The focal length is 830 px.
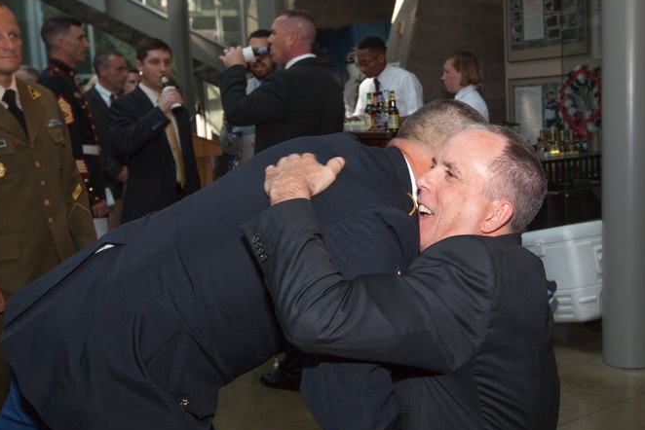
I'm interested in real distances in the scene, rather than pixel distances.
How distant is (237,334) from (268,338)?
7cm

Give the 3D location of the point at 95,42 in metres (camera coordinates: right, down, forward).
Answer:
(-4.52, -3.45, 17.04)

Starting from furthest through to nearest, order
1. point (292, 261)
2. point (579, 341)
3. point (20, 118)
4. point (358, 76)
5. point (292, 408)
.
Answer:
point (358, 76) → point (579, 341) → point (292, 408) → point (20, 118) → point (292, 261)

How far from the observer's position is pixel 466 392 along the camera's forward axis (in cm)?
165

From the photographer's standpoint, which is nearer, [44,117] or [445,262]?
[445,262]

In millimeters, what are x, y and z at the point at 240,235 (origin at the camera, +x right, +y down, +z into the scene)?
(-173, 45, 1757)

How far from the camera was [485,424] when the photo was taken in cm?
165

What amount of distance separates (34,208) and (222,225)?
1819 mm

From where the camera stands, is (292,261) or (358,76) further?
(358,76)

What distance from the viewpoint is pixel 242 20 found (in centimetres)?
1546

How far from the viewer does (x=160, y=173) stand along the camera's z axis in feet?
15.9

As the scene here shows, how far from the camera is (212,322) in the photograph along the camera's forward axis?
5.66 ft

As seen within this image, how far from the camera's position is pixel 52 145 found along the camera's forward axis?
3.49 meters

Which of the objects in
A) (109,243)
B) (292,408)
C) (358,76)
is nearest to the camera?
(109,243)

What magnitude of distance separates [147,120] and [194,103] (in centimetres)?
953

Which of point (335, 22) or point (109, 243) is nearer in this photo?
point (109, 243)

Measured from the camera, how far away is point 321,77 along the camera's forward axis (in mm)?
4480

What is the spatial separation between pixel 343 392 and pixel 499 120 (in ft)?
27.9

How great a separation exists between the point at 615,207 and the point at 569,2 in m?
2.42

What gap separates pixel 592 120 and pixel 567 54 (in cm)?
54

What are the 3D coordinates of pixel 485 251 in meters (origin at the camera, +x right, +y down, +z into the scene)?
(0.32, 0.07, 1.64)

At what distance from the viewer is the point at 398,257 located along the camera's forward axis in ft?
5.71

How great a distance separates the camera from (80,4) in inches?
547
